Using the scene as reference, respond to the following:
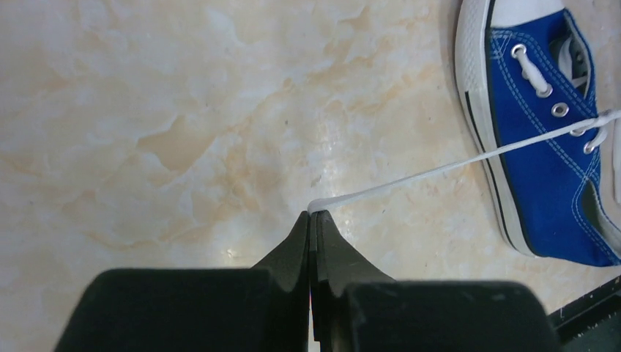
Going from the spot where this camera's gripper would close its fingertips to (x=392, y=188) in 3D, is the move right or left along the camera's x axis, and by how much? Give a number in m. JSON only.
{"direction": "right", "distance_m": 0.059}

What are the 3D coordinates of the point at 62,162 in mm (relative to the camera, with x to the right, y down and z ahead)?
(-136, -7, 168)

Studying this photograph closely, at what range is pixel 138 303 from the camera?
0.03 m

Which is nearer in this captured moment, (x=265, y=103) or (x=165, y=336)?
(x=165, y=336)

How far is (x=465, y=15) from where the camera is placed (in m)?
0.23

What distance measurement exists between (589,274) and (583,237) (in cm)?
14.9

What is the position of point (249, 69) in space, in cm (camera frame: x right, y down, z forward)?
(-4.2, -6.7, 19.8)

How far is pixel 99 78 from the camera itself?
17.0cm

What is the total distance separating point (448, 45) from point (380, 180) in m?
0.12

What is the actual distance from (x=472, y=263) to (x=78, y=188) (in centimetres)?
30.1

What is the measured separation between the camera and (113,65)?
172mm

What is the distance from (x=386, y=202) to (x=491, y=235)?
0.396ft

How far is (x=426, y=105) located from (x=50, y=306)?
0.28 meters

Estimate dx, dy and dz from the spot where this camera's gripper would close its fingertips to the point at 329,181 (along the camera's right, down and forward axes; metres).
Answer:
(0.010, -0.015, 0.075)

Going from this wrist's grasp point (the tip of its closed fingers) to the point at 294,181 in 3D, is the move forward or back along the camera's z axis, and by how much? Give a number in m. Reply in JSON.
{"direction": "forward", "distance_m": 0.066}

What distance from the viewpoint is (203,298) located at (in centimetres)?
3.2

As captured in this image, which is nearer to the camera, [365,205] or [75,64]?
[75,64]

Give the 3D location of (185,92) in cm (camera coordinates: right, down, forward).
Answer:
(-7.7, -4.9, 18.6)

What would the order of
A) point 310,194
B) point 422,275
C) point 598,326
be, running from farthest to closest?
point 598,326
point 422,275
point 310,194

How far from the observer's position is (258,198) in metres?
0.21

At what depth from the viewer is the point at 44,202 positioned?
16.6 centimetres

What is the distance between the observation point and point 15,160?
0.526ft

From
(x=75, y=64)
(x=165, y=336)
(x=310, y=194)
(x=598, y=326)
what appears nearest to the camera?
(x=165, y=336)

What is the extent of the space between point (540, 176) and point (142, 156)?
27.9cm

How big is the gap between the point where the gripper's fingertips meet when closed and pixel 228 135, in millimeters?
85

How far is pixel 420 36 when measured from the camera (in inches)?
9.48

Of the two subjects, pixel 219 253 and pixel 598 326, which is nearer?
pixel 219 253
